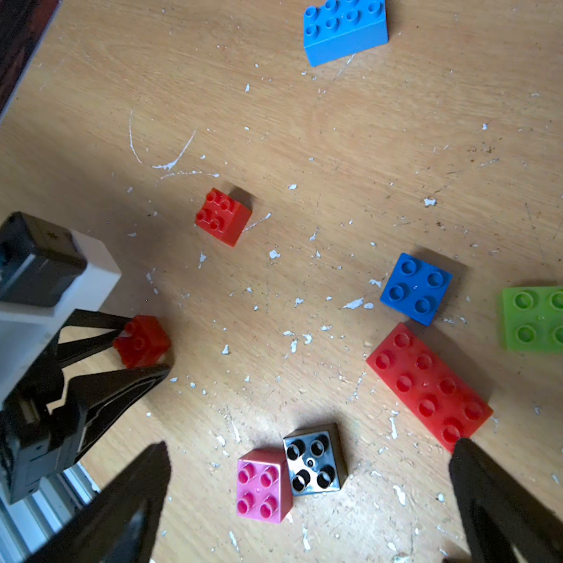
Locate the pink brick at (263, 477) first; is the blue brick at (419, 282) on its left or right side in the image?
[A] left
[B] right
Answer: B
left or right: which way does the blue brick at (419, 282) go to reach the green brick at (538, 309)?
[A] left
[B] right
Answer: B
The lego at (441, 399) right of hand?
[A] Yes
[B] No
Answer: A
Picture-wise, is the lego at (441, 399) up or down from the green brick at (538, 309)?
[A] down
[B] up
Answer: A
Where is the lego at (441, 399) vertically in the frame compared to the blue brick at (419, 282), up or down?
[A] down
[B] up
Answer: A
Which vertical direction in the image is the green brick at (538, 309) from the pink brick at (263, 477)? Select up or down.
[A] up
[B] down
Answer: A
